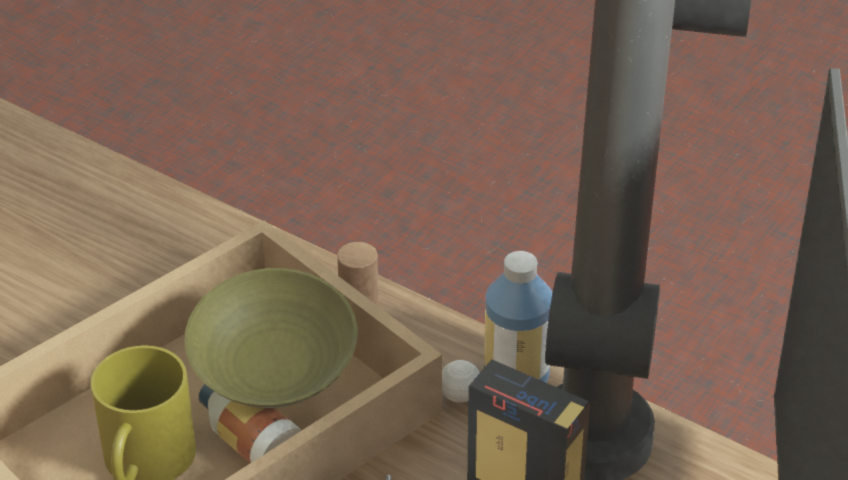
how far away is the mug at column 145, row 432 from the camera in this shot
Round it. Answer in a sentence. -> It's 1.6 m away.
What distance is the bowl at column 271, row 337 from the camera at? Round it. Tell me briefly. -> Estimated at 1.7 m.
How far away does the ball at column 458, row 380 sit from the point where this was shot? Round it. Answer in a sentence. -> Its depth is about 1.7 m.
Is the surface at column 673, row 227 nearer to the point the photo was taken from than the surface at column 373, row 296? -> No.
